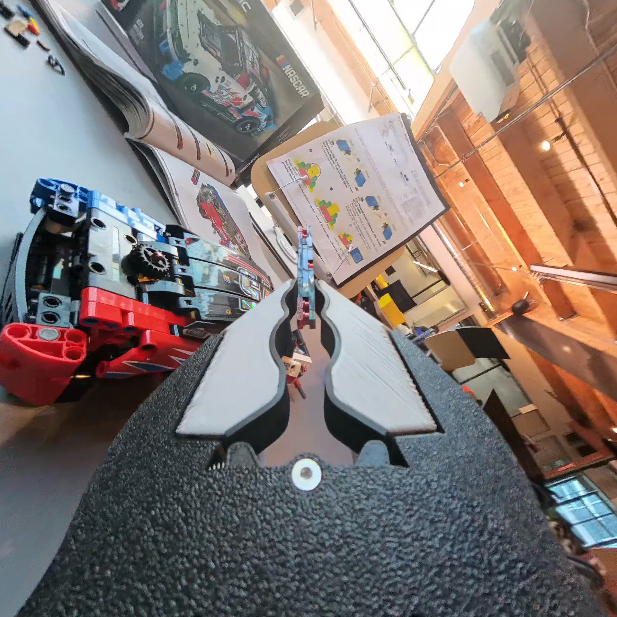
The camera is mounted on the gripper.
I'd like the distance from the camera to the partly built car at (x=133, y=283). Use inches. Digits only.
5.4

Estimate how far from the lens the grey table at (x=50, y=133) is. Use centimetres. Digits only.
21.7

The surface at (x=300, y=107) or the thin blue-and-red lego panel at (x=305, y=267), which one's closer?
thin blue-and-red lego panel at (x=305, y=267)

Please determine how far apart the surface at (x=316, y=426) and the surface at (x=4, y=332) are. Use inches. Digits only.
10.8

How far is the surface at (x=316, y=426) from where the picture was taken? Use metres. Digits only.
0.303

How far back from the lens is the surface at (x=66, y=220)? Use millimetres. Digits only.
139

